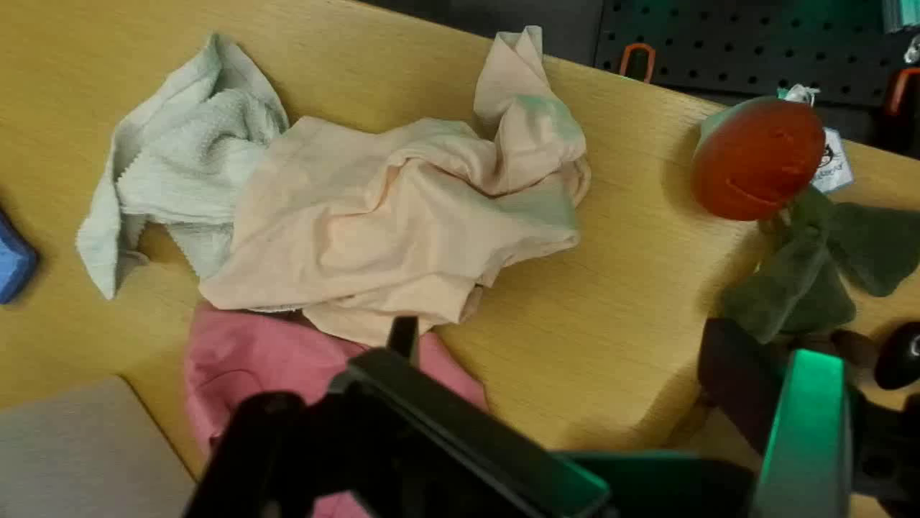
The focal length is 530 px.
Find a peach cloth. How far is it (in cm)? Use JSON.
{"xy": [409, 215], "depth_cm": 36.6}
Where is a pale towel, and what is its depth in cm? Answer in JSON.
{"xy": [194, 158], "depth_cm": 41.5}
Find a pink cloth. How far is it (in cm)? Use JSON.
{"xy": [281, 353], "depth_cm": 44.9}
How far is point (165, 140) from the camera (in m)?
0.417
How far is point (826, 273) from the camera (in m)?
0.368
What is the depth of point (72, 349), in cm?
51.0
